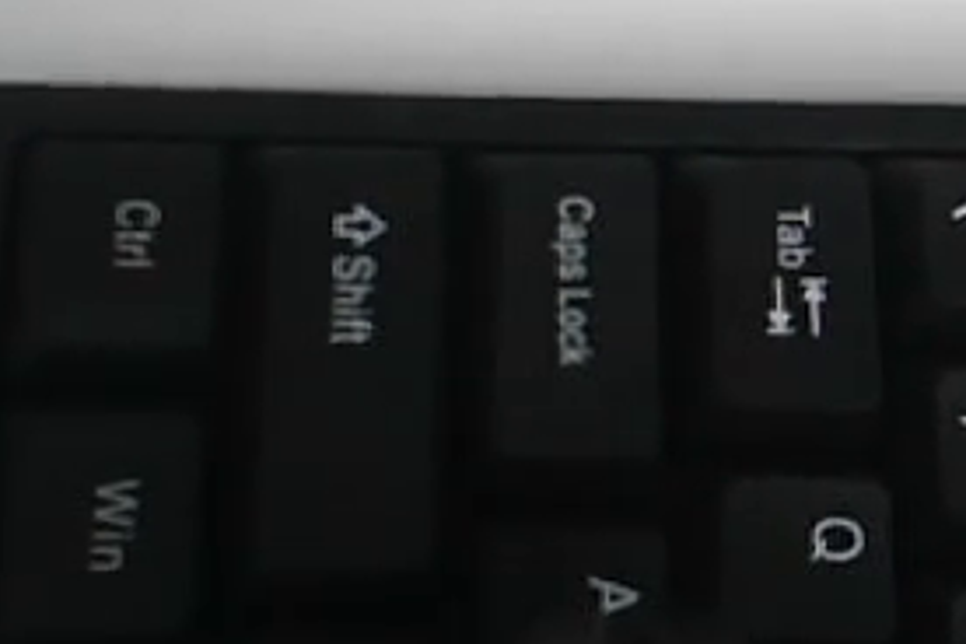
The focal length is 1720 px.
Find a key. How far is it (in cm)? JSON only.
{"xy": [355, 215], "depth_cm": 14.9}
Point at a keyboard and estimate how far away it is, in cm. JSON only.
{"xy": [232, 407], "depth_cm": 14.4}
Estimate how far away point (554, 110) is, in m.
0.158
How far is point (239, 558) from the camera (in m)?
0.140
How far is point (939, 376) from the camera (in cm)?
14.8
